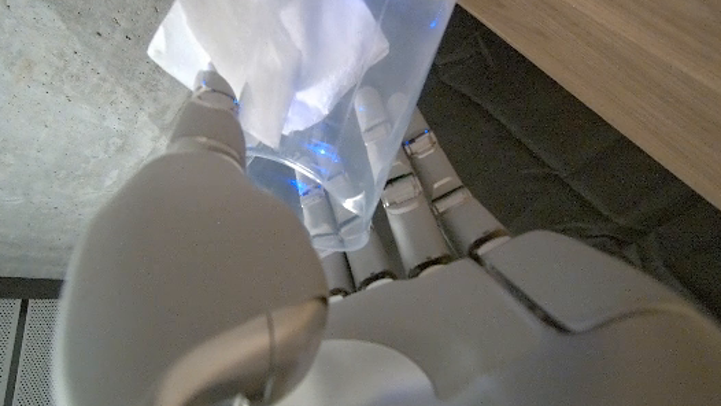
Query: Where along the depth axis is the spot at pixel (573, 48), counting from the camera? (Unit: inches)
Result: around 15.1 in
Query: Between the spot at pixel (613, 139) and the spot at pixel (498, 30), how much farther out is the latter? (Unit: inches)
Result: around 3.9 in
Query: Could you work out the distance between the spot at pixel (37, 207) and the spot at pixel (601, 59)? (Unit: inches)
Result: around 54.1 in
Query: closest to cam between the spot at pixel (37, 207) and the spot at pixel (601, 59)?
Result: the spot at pixel (601, 59)
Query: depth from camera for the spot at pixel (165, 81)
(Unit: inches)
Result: around 31.5 in
